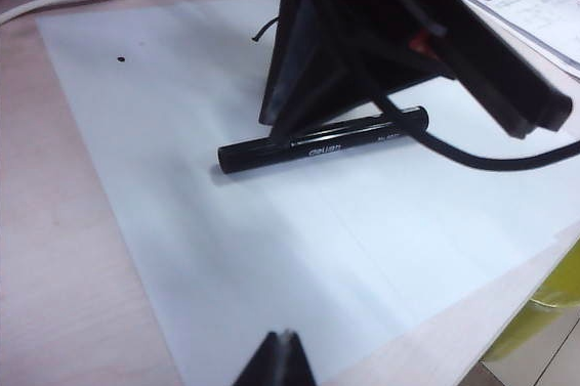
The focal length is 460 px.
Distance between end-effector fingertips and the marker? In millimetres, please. around 183 mm
